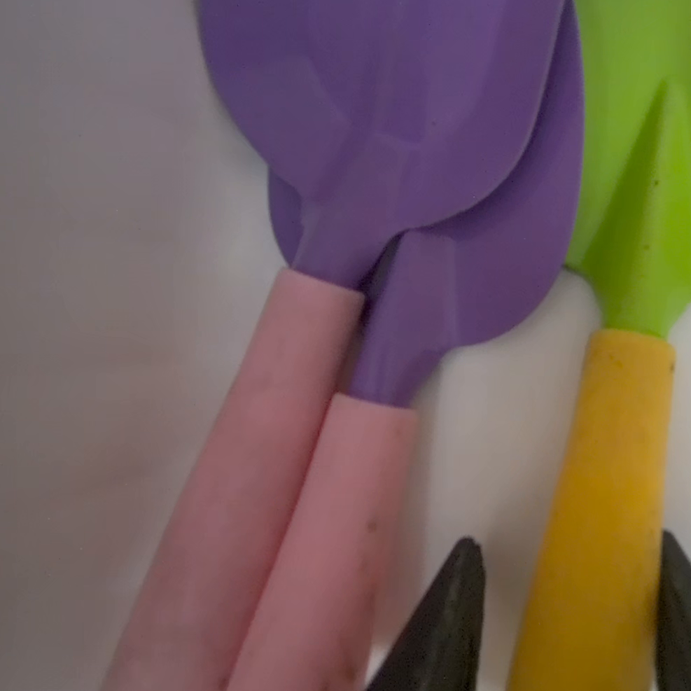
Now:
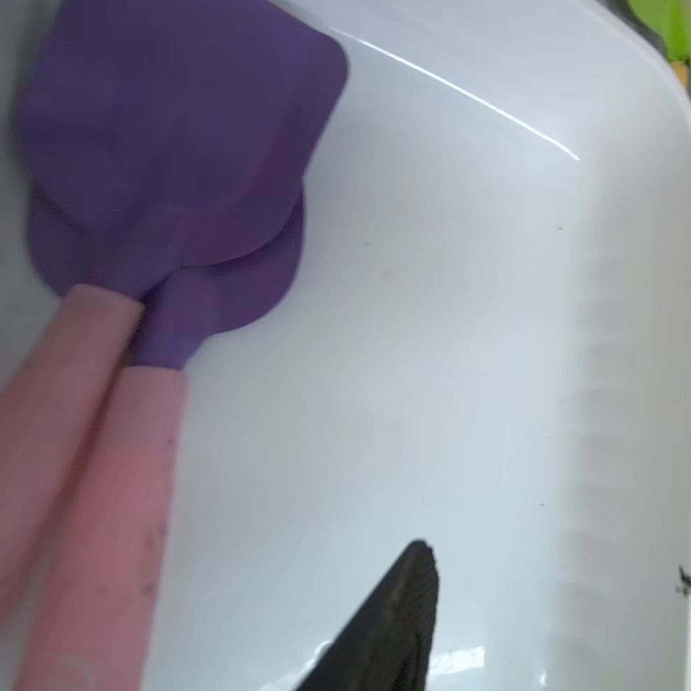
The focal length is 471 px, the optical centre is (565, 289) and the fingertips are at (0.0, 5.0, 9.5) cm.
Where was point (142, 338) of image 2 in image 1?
[358, 348]
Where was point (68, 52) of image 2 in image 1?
out of view
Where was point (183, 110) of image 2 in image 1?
out of view
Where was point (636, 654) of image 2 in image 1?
out of view
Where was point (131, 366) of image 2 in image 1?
[340, 393]
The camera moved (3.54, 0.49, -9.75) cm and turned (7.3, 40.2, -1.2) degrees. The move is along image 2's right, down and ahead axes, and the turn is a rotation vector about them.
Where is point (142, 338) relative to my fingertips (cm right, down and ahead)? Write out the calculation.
Match in image 1: (358, 348)
Lens distortion: small
With the camera's turn undone = (358, 348) rotated by (-7.3, -40.2, 1.2) degrees = (-439, 501)
Shift in x = -439 − 142 = -581 px
Pixels from centre = -439 − 565 = -1004 px
Depth = (focal length × move right − pixels from centre × move ahead) ÷ shift = (471 × 3.54 − (-1004) × (-9.75)) ÷ (-581) = (1667.34 − 9789) ÷ (-581) = -8121.66 ÷ (-581) = 14.0 cm
Right of the camera ≈ -12.6 cm
Down from the camera ≈ 1.3 cm
From the fingertips = (right, down, depth) − fingertips = (-12.6, 1.3, 14.0) − (0.0, 5.0, 9.5) = (-12.6, -3.7, 4.5) cm
Between the fingers? no
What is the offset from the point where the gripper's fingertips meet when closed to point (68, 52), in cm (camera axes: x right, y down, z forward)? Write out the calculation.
Match in image 1: out of view, so can't triangulate
Depth ≈ 13.4 cm
Right of the camera ≈ -14.2 cm
Down from the camera ≈ -6.4 cm
From the fingertips = (right, down, depth) − fingertips = (-14.2, -6.4, 13.4) − (0.0, 5.0, 9.5) = (-14.2, -11.4, 3.9) cm
Between the fingers? no
